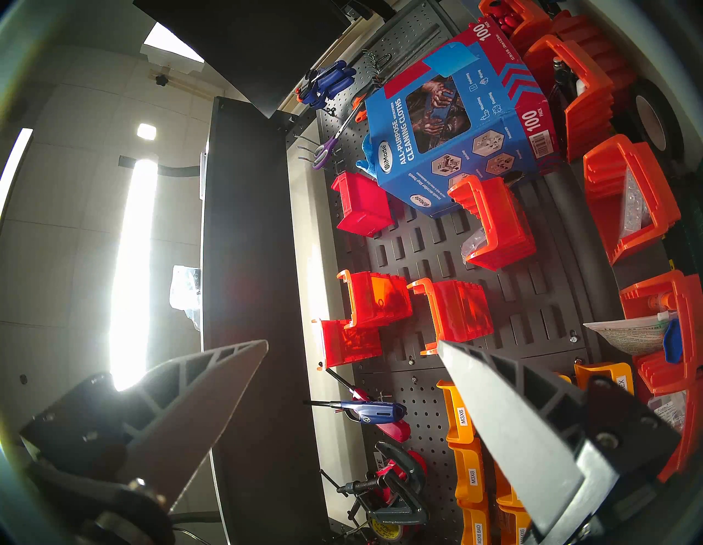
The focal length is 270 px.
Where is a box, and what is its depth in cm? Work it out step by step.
Pixel: (467, 110)
Edges: (378, 184), (535, 81)
Span in pixels = √((535 − 378)² + (184 − 81)²) = 188 px
True span ≈ 23.4 cm
Distance from the camera = focal length × true span ÷ span in pixels = 270 × 23.4 ÷ 188 = 33.6 cm
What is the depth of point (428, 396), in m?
0.521
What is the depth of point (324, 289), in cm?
97.9
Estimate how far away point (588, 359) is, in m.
0.335
